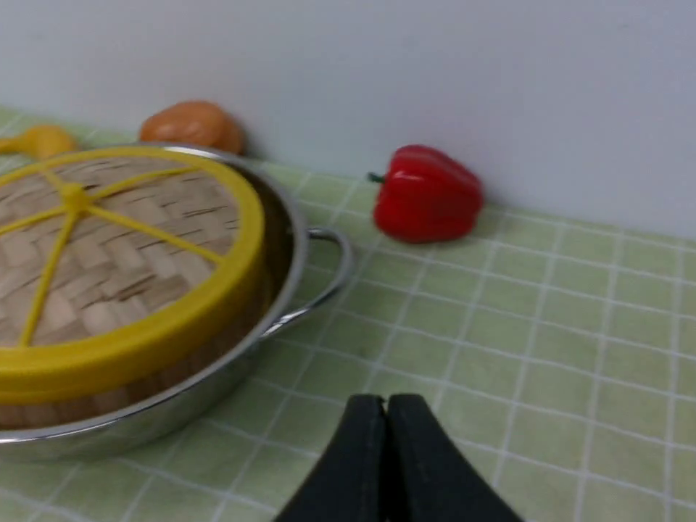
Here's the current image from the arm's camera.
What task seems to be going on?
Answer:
Possibly handling toy food and cookware
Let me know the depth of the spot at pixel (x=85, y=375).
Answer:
33.5 cm
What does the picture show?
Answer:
A dark gripper reaches over a green checked tablecloth with a red bell pepper, a metal pot holding a yellow-rimmed woven steamer lid, and a brown rounded object near a pale wall.
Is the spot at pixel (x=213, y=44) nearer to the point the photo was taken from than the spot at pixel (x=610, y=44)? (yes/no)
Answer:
no
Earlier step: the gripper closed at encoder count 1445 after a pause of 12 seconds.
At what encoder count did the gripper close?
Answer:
The gripper closed at encoder count 1445.
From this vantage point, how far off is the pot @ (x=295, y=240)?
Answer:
43.3 cm
